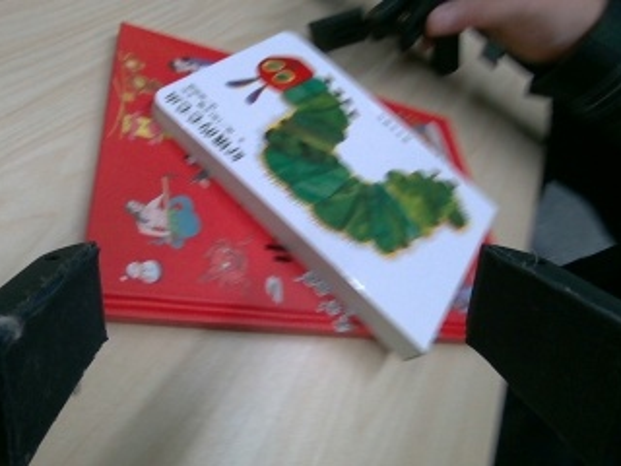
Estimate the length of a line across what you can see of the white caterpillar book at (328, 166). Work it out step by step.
True size ≈ 17.9 cm
Edges: (221, 61), (455, 291)
Size in the image = √((455 − 221)² + (291 − 61)²) = 328 px
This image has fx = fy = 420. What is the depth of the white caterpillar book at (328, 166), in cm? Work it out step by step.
Depth = focal length × true size ÷ size in the image = 420 × 17.9 ÷ 328 = 22.9 cm
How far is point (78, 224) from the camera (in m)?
0.186
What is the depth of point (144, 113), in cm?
21.7
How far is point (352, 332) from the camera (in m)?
0.202
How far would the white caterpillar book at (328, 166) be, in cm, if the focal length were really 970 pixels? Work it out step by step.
Depth = focal length × true size ÷ size in the image = 970 × 17.9 ÷ 328 = 52.9 cm
